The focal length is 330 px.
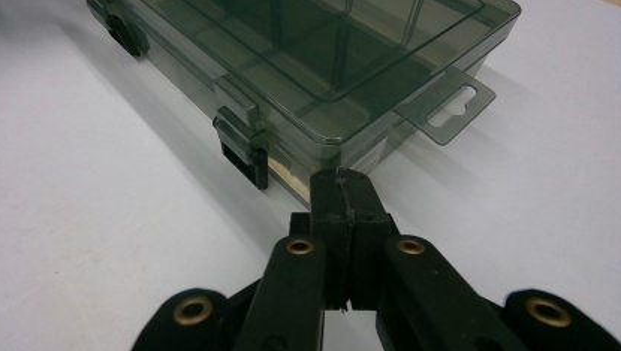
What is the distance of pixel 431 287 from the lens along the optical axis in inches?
2.23

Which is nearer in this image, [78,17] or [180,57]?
[180,57]

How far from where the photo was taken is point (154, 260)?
0.123 meters

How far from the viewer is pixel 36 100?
6.55 inches

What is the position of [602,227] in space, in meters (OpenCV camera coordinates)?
(0.126, 0.023, 0.140)

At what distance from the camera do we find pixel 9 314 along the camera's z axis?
0.111 m

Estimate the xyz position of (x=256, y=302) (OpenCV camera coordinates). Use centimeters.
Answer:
(-0.9, 2.1, 5.3)

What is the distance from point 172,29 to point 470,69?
0.442 ft

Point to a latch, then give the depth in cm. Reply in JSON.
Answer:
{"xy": [243, 150], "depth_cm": 12.1}

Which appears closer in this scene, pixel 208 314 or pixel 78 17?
pixel 208 314

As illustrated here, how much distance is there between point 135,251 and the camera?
0.410 feet

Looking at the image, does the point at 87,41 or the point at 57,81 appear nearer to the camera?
the point at 57,81

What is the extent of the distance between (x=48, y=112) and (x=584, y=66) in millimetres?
308

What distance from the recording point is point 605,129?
0.567 ft

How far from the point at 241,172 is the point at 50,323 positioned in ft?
0.282

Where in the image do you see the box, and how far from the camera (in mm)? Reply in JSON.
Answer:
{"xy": [322, 72], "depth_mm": 180}

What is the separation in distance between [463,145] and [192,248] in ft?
0.442

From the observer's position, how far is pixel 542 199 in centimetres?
14.6

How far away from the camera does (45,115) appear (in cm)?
16.1
